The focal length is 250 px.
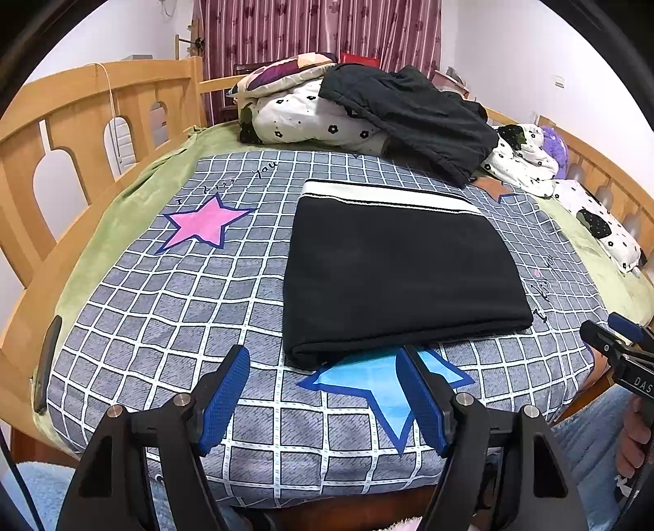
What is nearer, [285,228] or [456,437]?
[456,437]

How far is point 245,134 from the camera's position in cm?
72.4

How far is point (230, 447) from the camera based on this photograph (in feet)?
0.557

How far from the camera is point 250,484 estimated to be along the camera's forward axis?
0.153 meters

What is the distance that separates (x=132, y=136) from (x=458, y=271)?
84.2cm

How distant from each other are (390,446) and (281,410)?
99 mm

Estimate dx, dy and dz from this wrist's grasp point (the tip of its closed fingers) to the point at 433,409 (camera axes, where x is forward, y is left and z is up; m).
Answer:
(-0.061, -0.037, -0.006)

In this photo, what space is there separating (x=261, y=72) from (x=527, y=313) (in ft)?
2.922

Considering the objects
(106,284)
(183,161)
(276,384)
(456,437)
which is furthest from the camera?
(183,161)

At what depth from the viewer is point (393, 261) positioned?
285mm

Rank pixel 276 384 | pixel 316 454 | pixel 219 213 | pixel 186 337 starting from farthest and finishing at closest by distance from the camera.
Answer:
pixel 219 213 > pixel 186 337 > pixel 276 384 > pixel 316 454

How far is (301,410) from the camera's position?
195mm

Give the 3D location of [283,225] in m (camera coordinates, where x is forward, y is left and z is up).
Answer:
(0.390, 0.062, 0.093)

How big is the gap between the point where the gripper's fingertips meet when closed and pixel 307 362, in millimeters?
107

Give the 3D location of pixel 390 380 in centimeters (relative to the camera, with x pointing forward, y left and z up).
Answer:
(21.8, -6.3, -9.0)

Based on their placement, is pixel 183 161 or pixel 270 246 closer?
pixel 270 246

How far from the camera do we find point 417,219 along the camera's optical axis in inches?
13.40

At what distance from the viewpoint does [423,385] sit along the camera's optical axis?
0.266 ft

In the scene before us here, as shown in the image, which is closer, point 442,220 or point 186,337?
point 186,337

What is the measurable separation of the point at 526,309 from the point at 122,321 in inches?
20.35

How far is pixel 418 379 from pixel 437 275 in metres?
0.217

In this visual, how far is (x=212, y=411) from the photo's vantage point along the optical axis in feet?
0.228

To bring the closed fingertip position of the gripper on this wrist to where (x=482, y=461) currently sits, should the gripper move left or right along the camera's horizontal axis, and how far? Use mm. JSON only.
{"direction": "right", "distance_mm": 42}

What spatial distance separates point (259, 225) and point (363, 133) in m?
0.460

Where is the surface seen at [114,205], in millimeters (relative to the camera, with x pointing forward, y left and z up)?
(420, 488, 184)

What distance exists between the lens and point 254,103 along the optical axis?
0.663 m

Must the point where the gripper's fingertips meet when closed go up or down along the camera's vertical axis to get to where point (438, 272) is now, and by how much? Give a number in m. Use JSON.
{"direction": "up", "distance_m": 0.048}
